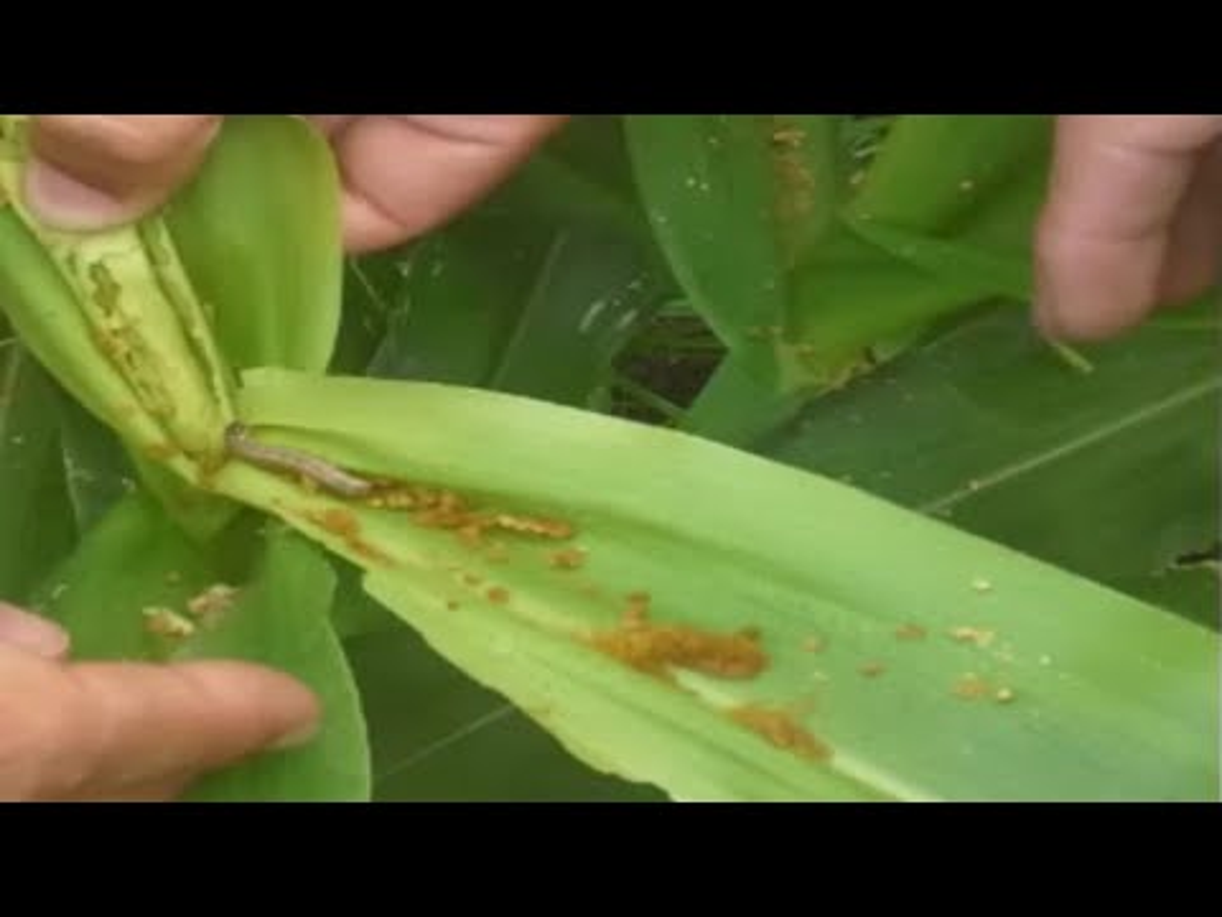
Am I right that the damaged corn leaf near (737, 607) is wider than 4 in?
No
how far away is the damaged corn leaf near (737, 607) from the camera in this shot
The image puts the damaged corn leaf near (737, 607) at a depth of 16.1 in.
